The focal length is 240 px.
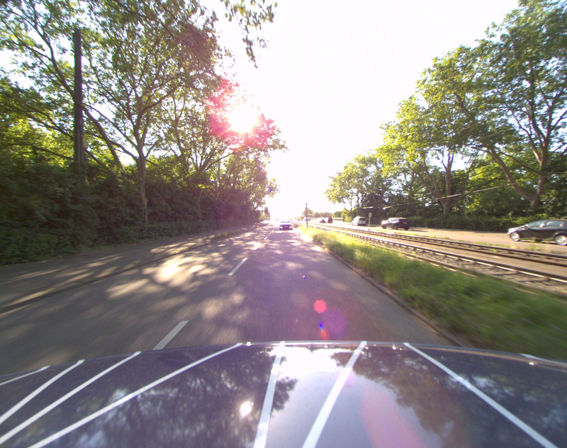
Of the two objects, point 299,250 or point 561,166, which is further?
point 561,166

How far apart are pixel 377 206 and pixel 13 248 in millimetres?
55246

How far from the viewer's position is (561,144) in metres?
23.3

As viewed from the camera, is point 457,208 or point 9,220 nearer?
point 9,220

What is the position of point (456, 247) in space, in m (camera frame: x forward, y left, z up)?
(12.16, -8.74, -1.18)

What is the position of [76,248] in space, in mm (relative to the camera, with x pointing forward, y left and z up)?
(11297, 9727, -1144)

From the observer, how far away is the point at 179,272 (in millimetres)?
8160

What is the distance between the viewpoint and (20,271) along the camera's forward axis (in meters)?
7.90

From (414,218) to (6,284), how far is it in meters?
42.3

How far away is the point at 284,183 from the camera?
70.5 metres

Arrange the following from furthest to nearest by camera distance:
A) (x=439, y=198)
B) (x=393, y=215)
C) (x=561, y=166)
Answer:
(x=393, y=215) > (x=439, y=198) > (x=561, y=166)

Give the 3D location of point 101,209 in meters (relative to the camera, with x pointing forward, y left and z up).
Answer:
(13.21, 10.01, 0.77)

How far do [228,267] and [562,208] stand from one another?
29349 mm

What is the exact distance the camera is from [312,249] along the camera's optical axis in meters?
12.8

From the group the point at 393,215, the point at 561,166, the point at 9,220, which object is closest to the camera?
the point at 9,220

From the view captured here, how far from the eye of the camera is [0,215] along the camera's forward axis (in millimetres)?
8139

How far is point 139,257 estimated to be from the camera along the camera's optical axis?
10805 millimetres

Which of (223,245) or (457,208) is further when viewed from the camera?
(457,208)

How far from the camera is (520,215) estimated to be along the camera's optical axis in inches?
902

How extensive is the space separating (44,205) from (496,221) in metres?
33.9

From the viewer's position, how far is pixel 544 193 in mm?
20624

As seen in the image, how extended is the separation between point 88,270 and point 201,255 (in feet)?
14.5

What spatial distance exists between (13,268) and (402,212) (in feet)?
156
